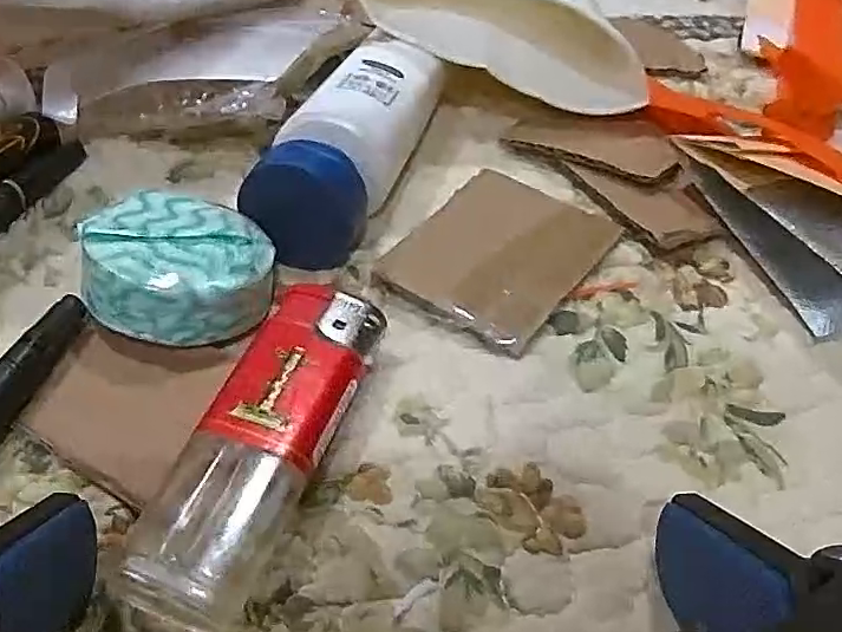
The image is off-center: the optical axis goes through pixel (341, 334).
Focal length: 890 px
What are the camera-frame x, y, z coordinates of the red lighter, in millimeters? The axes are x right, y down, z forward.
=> (-22, 27, 164)
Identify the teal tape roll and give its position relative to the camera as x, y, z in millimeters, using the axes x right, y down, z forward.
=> (-46, -6, 192)
